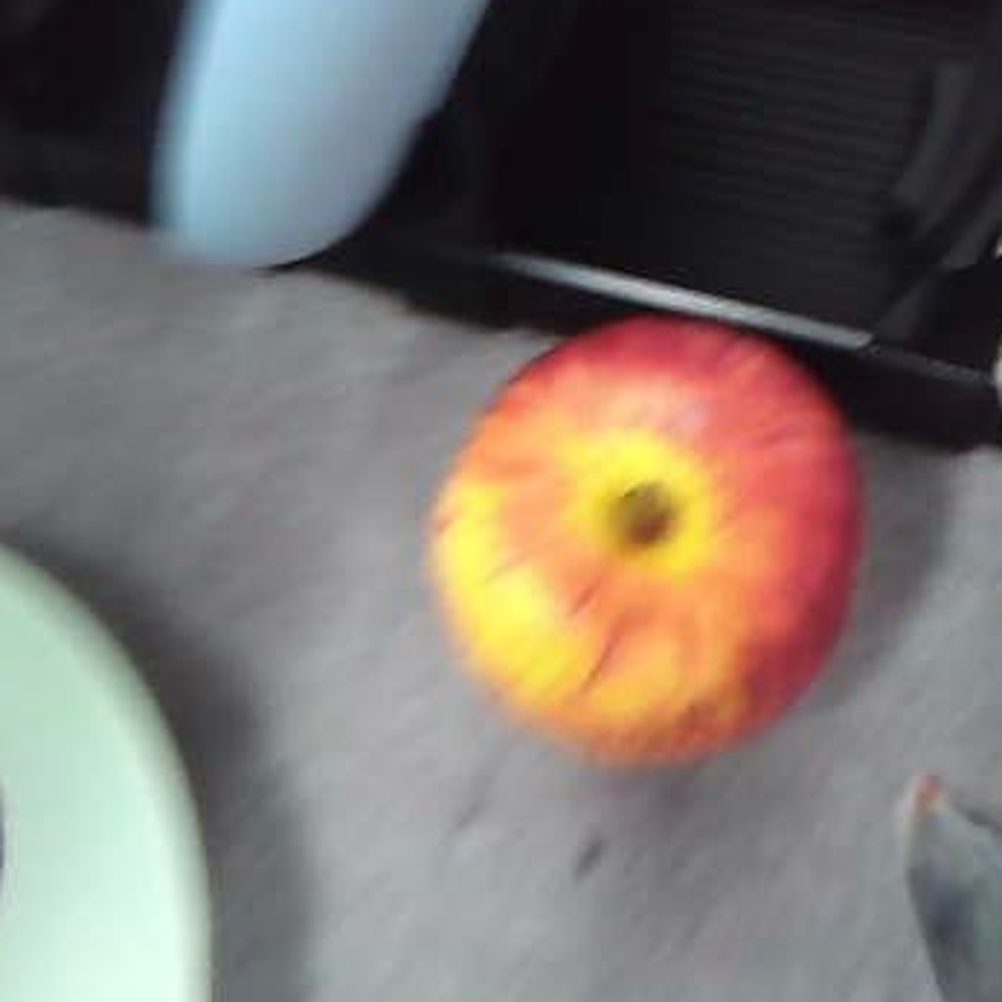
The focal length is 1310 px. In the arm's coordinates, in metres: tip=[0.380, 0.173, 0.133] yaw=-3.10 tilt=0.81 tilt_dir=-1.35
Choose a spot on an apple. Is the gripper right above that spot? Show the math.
Apple: pixel (643, 544)
Going straight down, the gripper lands at: (570, 965)
Error right in the picture ≈ 0.019 m
Error up in the picture ≈ 0.053 m
Picture right, in the arm's axes = (cos(yaw), sin(yaw)) = (cos(-3.10), sin(-3.10)) = (-0.999, -0.042)
Picture up, in the arm's axes = (-sin(yaw), cos(yaw)) = (0.042, -0.999)
Move = error right × picture right + error up × picture up = 0.019 × (-0.999, -0.042) + 0.053 × (0.042, -0.999) = (-0.017, -0.054) m
Goal = tip + move = (0.380, 0.173) + (-0.017, -0.054) = (0.363, 0.119) m
Length of the move = √((-0.017)² + (-0.054)²) = 0.057 m
Lined up (within 0.02 m)? 0.057 ≥ 0.02, so no
